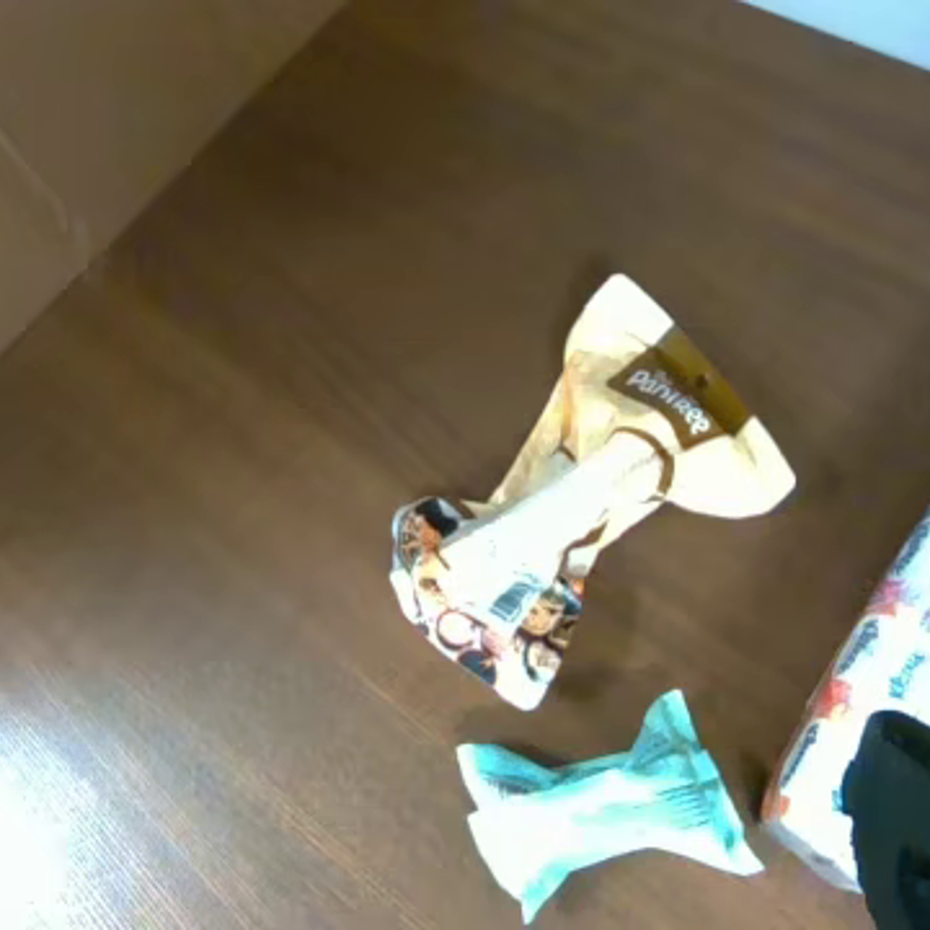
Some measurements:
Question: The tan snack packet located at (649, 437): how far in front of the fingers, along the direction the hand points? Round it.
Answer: 0.32 m ahead.

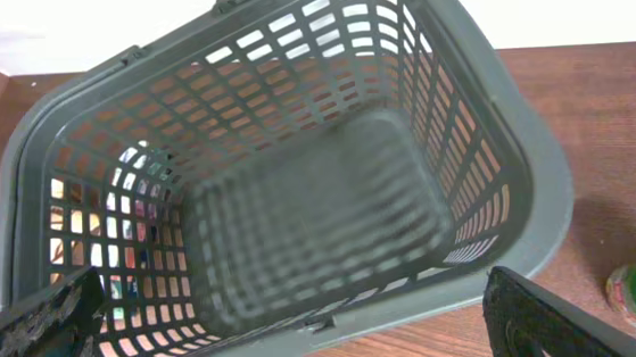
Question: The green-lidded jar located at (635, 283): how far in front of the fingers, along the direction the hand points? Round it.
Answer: 0.19 m ahead.

